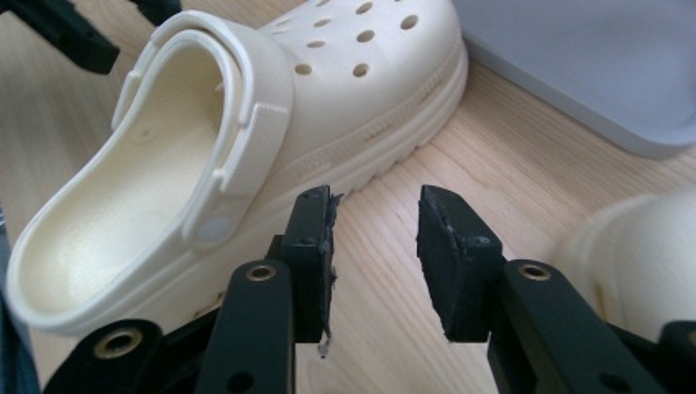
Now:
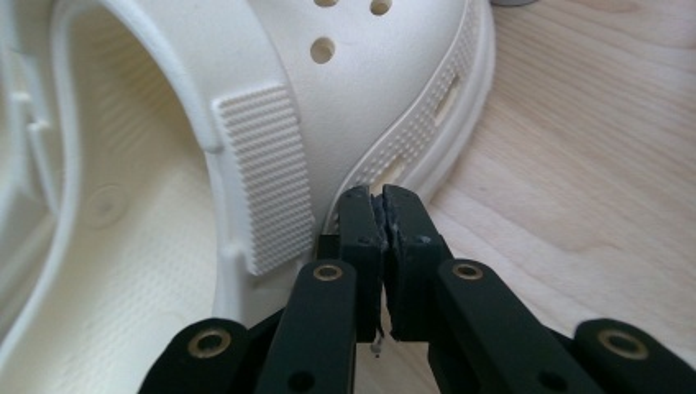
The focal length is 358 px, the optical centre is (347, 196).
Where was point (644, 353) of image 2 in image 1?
on the gripper
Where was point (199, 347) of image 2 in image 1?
on the gripper
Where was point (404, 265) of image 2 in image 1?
on the gripper
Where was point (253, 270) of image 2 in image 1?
moved
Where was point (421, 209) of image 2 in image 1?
on the gripper
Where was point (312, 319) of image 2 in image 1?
on the gripper
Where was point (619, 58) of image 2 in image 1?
out of view
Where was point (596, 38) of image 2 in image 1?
out of view
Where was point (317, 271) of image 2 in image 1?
on the gripper
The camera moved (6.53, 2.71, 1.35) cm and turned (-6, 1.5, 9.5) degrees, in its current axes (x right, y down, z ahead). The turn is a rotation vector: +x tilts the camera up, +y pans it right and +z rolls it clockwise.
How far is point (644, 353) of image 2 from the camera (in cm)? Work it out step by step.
Same point in image 1: it moves with the camera, so can't triangulate
Estimated depth ≈ 5.3 cm
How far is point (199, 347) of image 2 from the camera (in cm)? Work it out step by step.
Same point in image 1: it moves with the camera, so can't triangulate
Estimated depth ≈ 5.7 cm
